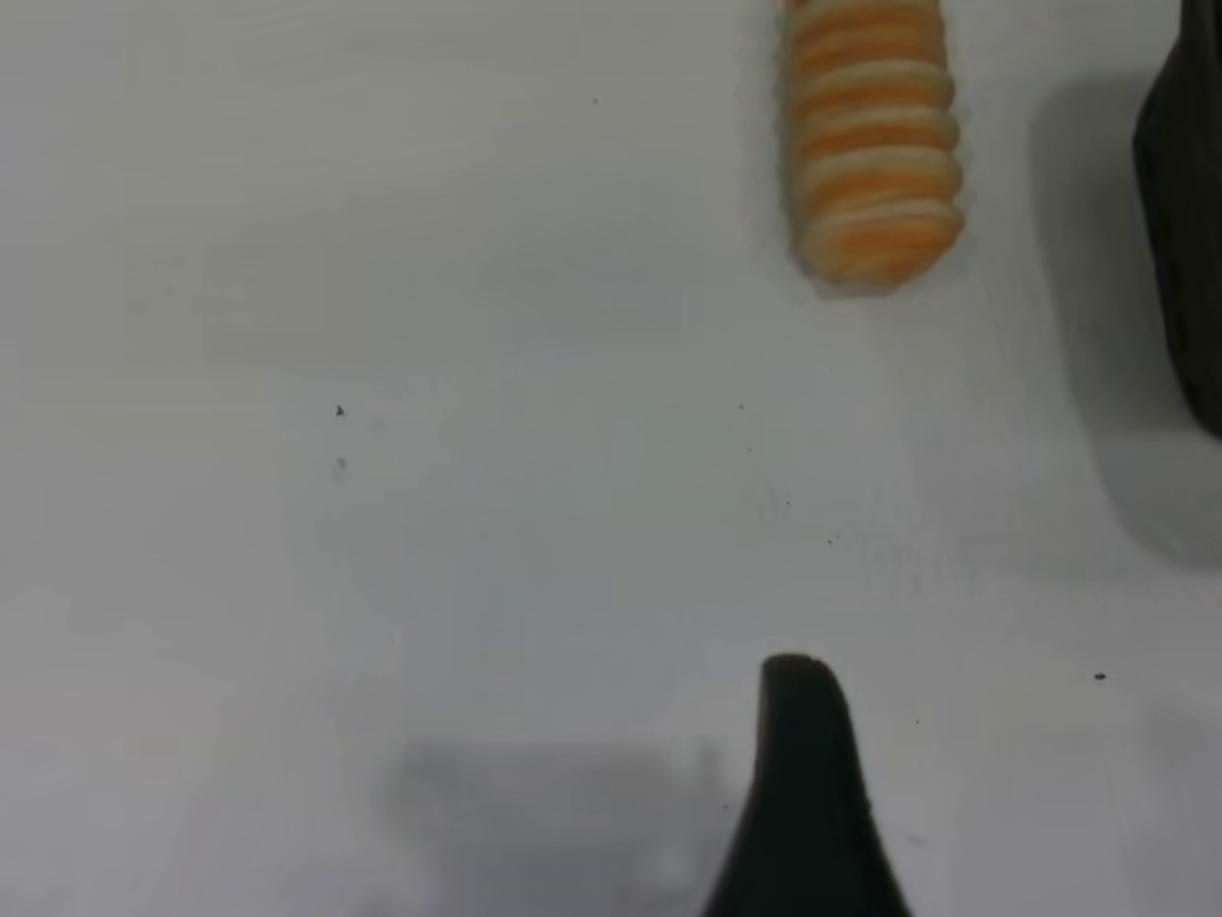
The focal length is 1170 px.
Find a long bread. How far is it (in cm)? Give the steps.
Position in the image: (875, 136)
Opposite edges: (786, 147), (959, 138)
Size in the image = √((959 - 786)² + (147 - 138)²) = 173 px
True size ≈ 6.4 cm
Depth = focal length · true size / size in the image = 1170 · 6.4 / 173 = 43.3 cm
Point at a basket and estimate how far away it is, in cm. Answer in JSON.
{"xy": [1186, 230], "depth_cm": 39.4}
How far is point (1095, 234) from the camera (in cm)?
46.9
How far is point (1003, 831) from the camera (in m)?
0.414
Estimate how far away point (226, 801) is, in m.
0.414
